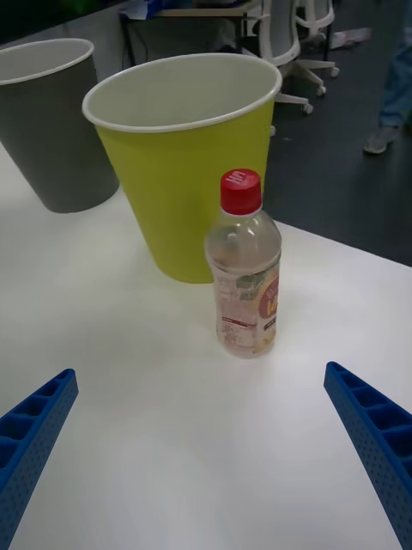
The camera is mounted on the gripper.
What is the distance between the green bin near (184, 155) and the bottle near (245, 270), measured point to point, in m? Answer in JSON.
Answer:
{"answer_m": 0.120}
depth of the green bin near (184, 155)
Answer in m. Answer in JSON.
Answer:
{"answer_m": 0.306}
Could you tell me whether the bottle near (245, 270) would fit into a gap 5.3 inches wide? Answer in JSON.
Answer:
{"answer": true}
